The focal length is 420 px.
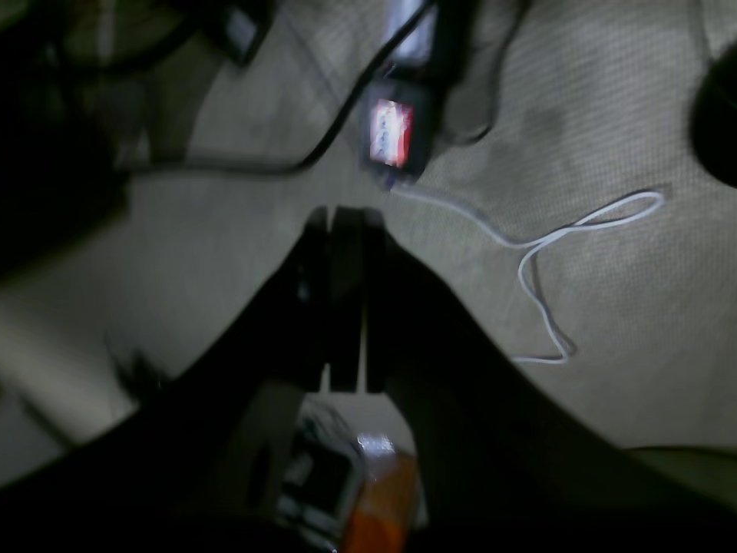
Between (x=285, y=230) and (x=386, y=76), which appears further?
(x=285, y=230)

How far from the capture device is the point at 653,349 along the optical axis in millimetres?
735

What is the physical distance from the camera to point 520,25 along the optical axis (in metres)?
0.521

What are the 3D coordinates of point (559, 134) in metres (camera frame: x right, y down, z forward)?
(0.259, -0.193, 0.583)

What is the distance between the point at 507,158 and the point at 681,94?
20.9 cm

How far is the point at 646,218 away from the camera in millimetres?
609

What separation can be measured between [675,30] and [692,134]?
0.404 feet

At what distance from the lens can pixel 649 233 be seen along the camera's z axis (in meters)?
0.619

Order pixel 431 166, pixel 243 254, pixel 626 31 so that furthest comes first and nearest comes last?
pixel 243 254, pixel 431 166, pixel 626 31

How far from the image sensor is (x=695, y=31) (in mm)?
467

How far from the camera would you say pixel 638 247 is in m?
0.637

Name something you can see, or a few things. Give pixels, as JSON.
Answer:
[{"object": "white cable", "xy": [554, 235]}]

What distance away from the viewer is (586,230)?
648 millimetres

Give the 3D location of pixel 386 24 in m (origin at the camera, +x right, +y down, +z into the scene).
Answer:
(0.023, -0.339, 0.568)

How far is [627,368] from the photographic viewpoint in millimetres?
780

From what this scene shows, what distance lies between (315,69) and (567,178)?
0.410 m

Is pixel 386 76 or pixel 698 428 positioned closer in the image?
pixel 386 76

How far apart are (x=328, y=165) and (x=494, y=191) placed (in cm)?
28.7
